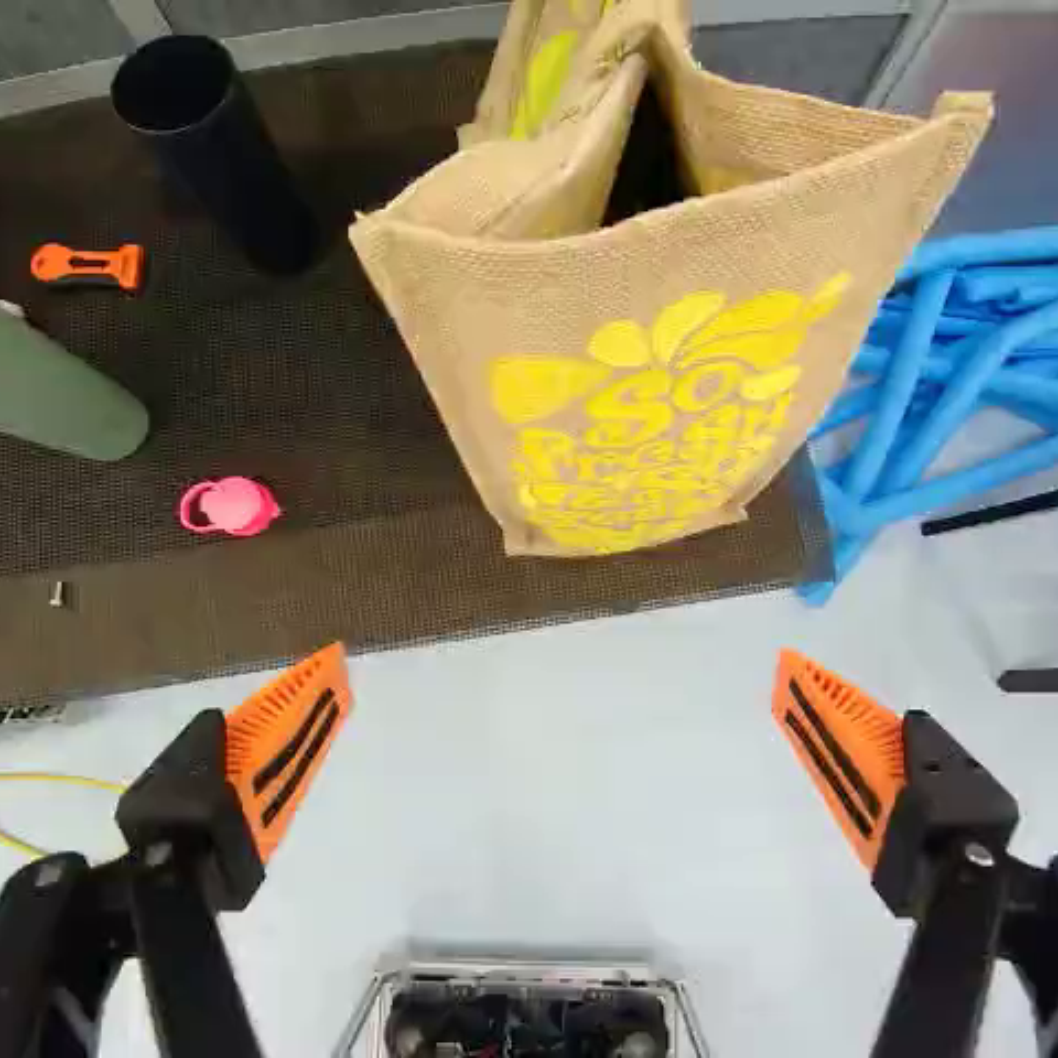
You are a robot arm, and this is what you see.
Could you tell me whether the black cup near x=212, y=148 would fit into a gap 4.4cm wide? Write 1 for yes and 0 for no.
0
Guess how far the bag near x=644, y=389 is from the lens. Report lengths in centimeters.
The camera is 23.3cm from the bag near x=644, y=389.
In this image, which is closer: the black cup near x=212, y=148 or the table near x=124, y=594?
The black cup, by the look of it.
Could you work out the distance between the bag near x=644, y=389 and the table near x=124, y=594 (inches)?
That's roughly 19.4in.
